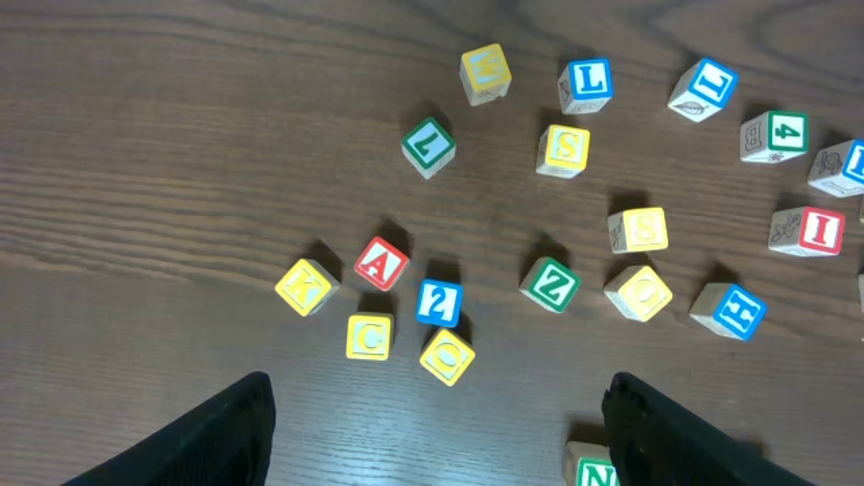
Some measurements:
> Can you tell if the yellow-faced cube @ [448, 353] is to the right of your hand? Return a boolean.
True
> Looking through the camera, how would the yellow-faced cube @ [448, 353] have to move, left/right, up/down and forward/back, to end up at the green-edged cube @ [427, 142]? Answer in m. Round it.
left 0.02 / up 0.15 / forward 0.01
